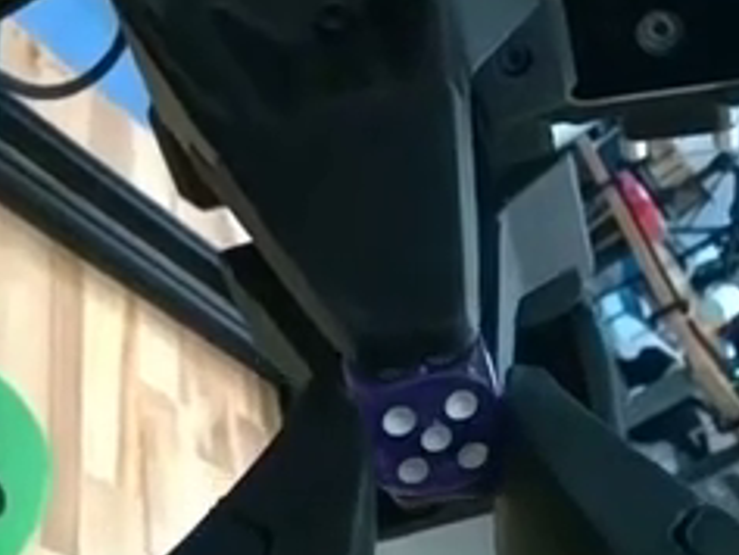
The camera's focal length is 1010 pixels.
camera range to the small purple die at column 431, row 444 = 100mm
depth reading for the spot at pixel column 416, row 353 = 102mm
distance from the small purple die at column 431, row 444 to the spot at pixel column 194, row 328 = 595mm
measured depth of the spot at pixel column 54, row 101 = 680mm
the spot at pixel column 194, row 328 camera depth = 682mm
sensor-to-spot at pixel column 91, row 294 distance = 605mm
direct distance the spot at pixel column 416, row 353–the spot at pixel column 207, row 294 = 598mm
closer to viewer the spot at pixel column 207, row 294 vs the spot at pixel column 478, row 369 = the spot at pixel column 478, row 369
